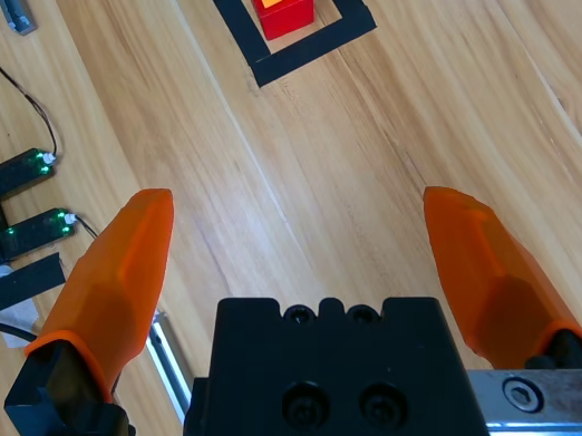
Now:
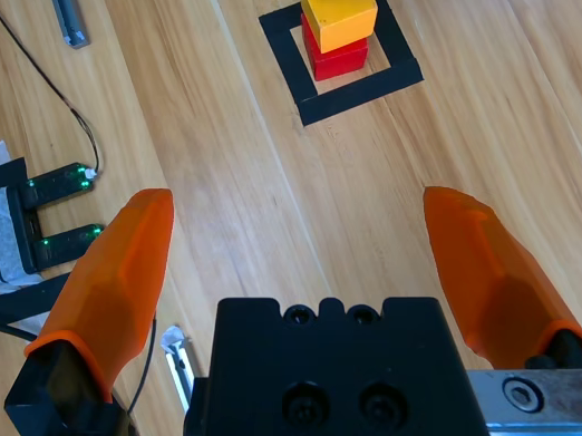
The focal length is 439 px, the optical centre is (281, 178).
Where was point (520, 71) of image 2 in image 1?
[474, 7]
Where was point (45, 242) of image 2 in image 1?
[10, 232]
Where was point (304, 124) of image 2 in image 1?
[260, 85]
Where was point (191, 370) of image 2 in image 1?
[168, 346]
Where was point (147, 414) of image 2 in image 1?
[130, 393]
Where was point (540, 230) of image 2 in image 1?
[508, 166]
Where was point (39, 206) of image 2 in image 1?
[1, 197]
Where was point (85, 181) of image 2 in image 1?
[44, 166]
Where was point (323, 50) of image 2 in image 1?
[267, 4]
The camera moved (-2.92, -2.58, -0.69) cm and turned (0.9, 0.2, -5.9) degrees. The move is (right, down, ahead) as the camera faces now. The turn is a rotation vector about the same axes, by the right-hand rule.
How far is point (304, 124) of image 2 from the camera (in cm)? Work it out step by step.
In image 1: (260, 85)
Lens distortion: small
Without the rotation = (260, 85) rotated by (-0.9, -0.2, 5.9) degrees = (268, 90)
Shift in x = 268 − 304 = -36 px
Pixels from centre = 268 − 281 = -13 px
Depth = (focal length × move right − pixels from centre × move ahead) / shift = (439 × (-2.92) − (-13) × (-0.69)) / (-36) = (-1281.88 − 8.97) / (-36) = -1290.85 / (-36) = 35.9 cm
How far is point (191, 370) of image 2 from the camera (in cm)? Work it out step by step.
In image 1: (168, 346)
Lens distortion: small
Without the rotation = (168, 346) rotated by (-0.9, -0.2, 5.9) degrees = (149, 341)
Shift in x = 149 − 191 = -42 px
Pixels from centre = 149 − 281 = -132 px
Depth = (focal length × move right − pixels from centre × move ahead) / shift = (439 × (-2.92) − (-132) × (-0.69)) / (-42) = (-1281.88 − 91.08) / (-42) = -1372.96 / (-42) = 32.7 cm
